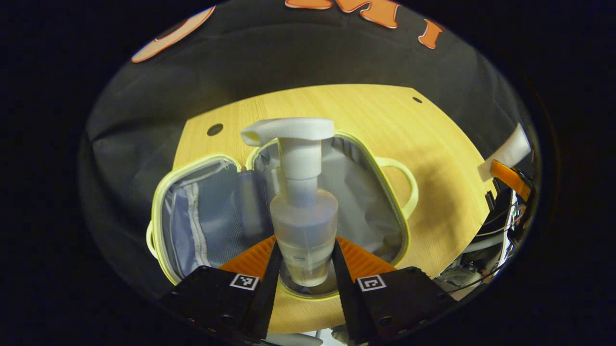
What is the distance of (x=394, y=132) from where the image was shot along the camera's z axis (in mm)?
389

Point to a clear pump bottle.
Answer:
(303,226)

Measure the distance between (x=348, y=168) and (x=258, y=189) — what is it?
0.172m

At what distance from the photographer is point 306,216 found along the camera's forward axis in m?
0.094

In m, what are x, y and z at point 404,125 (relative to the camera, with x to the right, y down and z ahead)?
(0.318, -0.188, 0.406)

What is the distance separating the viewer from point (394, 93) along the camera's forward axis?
520 mm

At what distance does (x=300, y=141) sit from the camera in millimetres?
77

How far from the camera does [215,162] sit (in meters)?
0.278

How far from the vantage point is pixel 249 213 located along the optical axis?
21.2cm

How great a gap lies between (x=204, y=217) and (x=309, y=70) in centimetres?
55.5

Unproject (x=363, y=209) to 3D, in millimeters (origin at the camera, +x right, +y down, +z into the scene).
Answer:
(94, 64, 242)

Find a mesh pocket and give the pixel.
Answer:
(212, 221)

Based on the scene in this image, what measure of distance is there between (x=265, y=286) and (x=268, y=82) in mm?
552

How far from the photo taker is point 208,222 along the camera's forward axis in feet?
0.767

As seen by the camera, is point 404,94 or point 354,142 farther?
point 404,94

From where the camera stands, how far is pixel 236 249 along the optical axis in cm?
20.8

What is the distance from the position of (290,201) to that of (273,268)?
58 mm

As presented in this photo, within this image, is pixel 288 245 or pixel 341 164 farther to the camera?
pixel 341 164

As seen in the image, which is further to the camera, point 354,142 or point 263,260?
point 354,142
